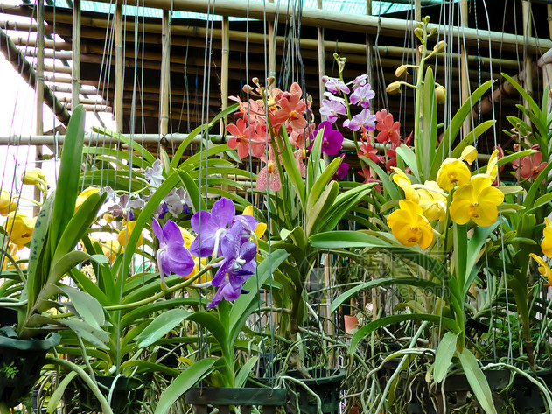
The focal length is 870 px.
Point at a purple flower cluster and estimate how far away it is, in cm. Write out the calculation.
Pixel: (212, 244)
Edge pixels: (157, 238), (255, 255)
Apparent span = √((255 - 157)² + (255 - 238)²) = 99 px
Physical span ≈ 18.2 cm
Depth = focal length · physical span / apparent span = 870 · 18.2 / 99 = 159.9 cm
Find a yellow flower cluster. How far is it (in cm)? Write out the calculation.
Pixel: (437, 195)
Edge pixels: (387, 224), (496, 177)
Apparent span = √((496 - 387)² + (224 - 177)²) = 119 px
Physical span ≈ 24.4 cm
Depth = focal length · physical span / apparent span = 870 · 24.4 / 119 = 178.4 cm
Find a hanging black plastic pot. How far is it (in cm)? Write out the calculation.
Pixel: (235, 400)
Edge pixels: (188, 403), (284, 403)
Apparent span = 284 - 188 = 96 px
Physical span ≈ 18.6 cm
Depth = focal length · physical span / apparent span = 870 · 18.6 / 96 = 168.6 cm
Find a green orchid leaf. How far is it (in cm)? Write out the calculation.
Pixel: (68, 177)
Edge pixels: (56, 249), (80, 107)
Apparent span = √((80 - 56)² + (249 - 107)²) = 144 px
Physical span ≈ 24.5 cm
Depth = focal length · physical span / apparent span = 870 · 24.5 / 144 = 148.0 cm
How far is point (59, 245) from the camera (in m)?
1.449
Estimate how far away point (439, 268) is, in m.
1.894
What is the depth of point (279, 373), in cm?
176.3
